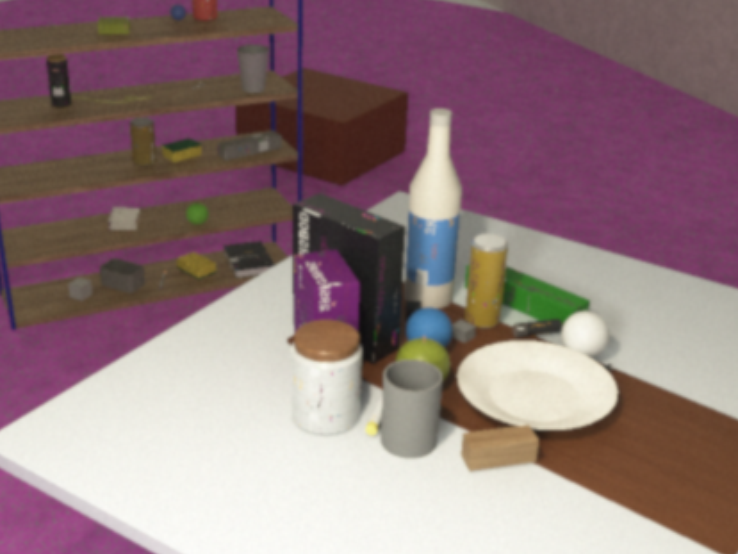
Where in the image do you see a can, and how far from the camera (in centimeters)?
(485, 280), 153.6 centimeters

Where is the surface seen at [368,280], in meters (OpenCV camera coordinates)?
(-0.001, 0.005, 1.428)

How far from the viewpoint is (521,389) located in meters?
1.43

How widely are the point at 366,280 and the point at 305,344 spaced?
173mm

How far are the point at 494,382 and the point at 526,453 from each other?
175mm

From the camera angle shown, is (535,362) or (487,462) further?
(535,362)

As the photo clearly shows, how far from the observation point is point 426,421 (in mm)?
1280

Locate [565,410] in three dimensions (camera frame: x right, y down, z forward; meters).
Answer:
(0.258, 0.175, 1.391)

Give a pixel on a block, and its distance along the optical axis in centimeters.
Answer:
(500,448), 127.2 centimeters

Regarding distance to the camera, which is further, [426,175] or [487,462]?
[426,175]

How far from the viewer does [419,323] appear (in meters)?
1.48

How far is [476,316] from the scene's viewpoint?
1.57 m

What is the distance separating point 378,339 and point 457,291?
0.844 feet

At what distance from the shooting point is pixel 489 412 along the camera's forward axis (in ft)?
4.43

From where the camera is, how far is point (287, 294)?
165.5cm

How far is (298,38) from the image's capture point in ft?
9.55

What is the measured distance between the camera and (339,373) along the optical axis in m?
1.29

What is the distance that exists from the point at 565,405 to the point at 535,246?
48.6 cm

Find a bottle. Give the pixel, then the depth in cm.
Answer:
(434, 221), 155.6 cm

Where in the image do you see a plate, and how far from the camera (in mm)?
[537,385], 1441 mm
